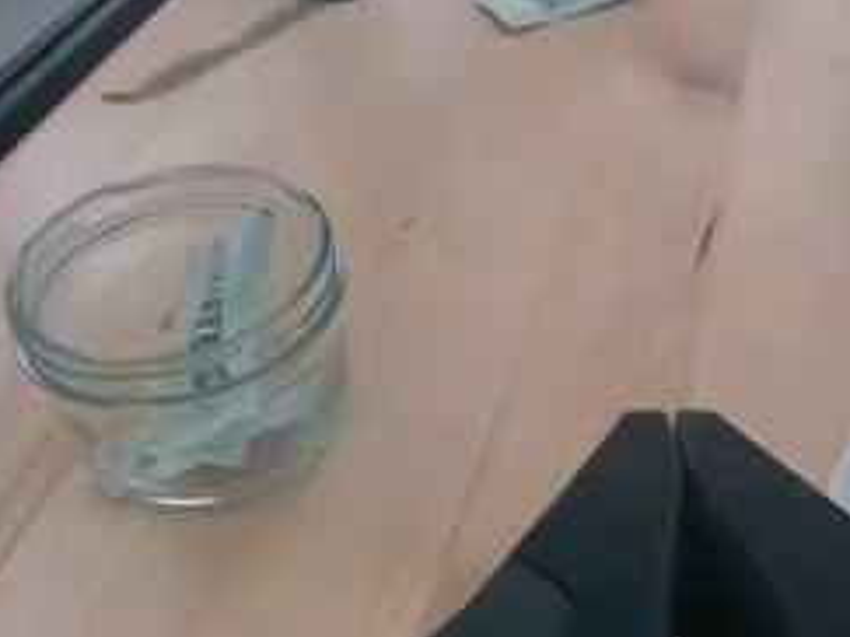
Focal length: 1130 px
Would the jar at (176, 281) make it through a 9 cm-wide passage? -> Yes
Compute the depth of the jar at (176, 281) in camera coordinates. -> Around 273 mm
